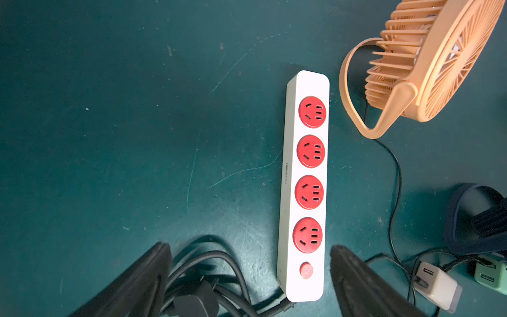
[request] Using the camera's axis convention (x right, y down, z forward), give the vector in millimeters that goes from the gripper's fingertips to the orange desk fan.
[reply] 158, -146, 56
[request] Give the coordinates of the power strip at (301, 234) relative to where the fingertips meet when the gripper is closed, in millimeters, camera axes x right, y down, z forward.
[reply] 55, 32, 96
